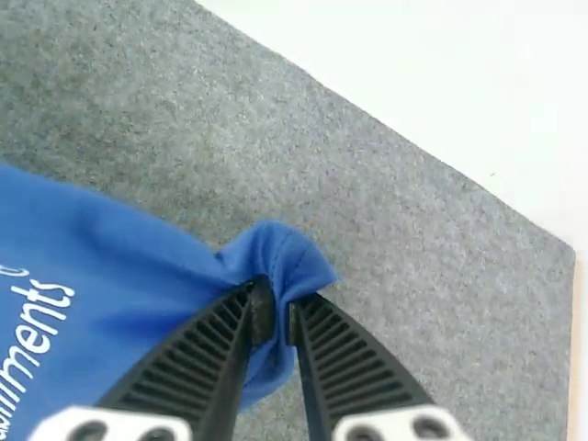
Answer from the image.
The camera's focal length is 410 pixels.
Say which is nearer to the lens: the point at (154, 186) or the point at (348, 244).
point at (154, 186)
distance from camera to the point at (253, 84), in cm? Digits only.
34.3
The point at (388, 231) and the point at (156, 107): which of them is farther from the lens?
point at (388, 231)
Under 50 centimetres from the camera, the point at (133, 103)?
yes
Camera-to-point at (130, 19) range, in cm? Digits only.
30.4
